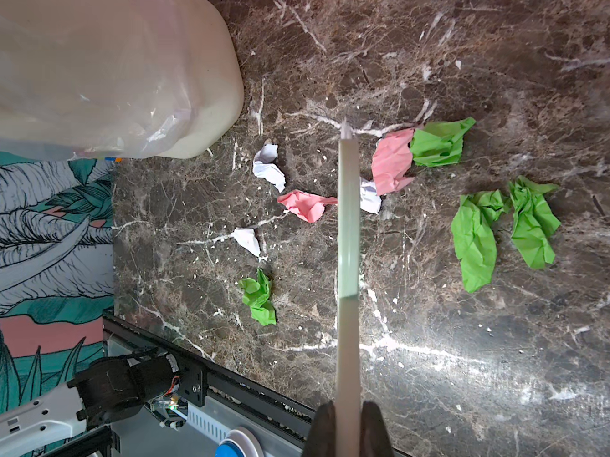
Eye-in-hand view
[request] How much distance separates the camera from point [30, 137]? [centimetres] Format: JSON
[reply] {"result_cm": 36}
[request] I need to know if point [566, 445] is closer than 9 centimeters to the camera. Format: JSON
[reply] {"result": false}
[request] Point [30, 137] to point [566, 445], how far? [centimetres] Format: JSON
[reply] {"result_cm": 58}
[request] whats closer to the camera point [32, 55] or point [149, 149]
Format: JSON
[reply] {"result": "point [32, 55]"}
